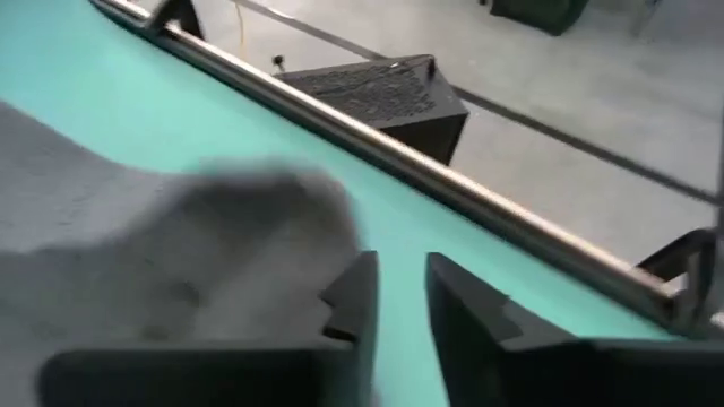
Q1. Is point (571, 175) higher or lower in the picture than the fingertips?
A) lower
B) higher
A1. B

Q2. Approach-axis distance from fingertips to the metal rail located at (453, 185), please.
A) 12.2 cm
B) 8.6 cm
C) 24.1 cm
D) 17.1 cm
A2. C

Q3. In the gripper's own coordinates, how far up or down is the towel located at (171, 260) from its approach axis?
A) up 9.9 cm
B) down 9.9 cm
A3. B

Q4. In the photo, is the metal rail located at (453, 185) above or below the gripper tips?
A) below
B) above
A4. B

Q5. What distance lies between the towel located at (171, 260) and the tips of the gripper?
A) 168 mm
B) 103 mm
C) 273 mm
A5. C

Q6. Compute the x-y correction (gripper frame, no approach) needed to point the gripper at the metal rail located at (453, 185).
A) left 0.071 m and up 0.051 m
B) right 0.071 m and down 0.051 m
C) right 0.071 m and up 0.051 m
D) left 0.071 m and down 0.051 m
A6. B

